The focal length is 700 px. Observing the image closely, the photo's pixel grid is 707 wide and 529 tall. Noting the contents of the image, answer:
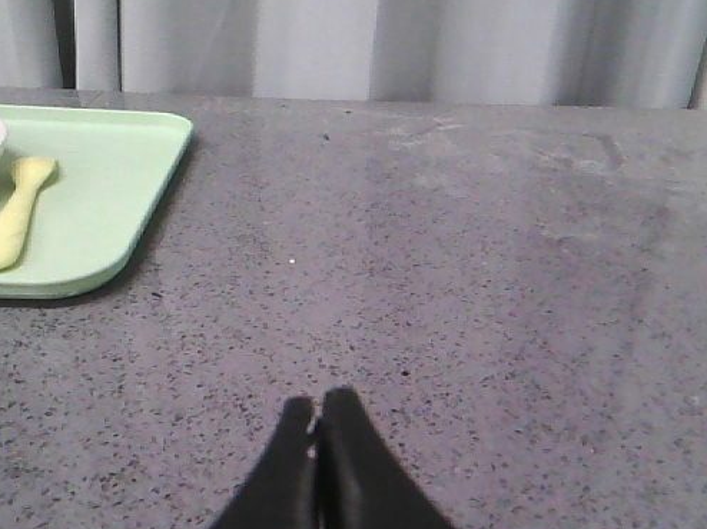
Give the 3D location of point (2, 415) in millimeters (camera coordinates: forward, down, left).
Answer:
(249, 54, 126)

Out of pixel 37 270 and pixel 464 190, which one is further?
pixel 464 190

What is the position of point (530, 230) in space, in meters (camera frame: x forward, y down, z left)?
(0.416, -0.020, -0.102)

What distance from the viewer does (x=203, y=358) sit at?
28.7 cm

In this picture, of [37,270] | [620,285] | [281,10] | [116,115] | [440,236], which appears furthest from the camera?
[281,10]

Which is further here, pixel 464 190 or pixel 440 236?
pixel 464 190

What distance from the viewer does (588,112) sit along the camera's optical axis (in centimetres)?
65.2

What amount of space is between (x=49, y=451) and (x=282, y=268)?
0.153m

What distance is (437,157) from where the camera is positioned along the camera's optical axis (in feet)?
1.708

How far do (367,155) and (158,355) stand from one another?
27.6cm

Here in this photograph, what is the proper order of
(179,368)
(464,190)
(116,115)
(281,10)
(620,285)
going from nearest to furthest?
(179,368) → (620,285) → (464,190) → (116,115) → (281,10)

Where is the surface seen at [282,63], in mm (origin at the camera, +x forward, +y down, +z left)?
(637, -183, 65)

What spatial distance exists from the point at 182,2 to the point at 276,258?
0.346 meters

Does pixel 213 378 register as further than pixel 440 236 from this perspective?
No

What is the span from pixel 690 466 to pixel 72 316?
0.251 meters

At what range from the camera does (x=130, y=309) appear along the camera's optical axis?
0.315 m

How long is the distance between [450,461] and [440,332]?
7.9 cm

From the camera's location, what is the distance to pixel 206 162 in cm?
48.8

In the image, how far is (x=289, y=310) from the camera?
1.058ft

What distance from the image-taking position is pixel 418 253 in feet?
1.252

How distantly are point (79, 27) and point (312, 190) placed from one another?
318mm

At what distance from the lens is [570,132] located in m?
0.592

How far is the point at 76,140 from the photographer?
503 mm
